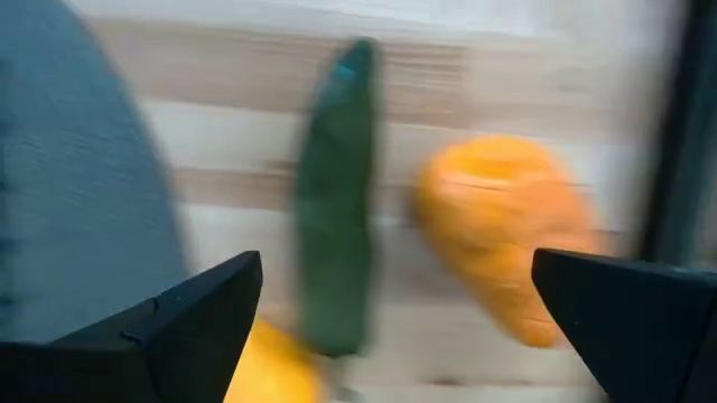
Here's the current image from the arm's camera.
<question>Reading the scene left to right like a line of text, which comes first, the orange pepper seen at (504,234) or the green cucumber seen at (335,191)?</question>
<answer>The green cucumber.</answer>
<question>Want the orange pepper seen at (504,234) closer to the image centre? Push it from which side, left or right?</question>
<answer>Right.</answer>
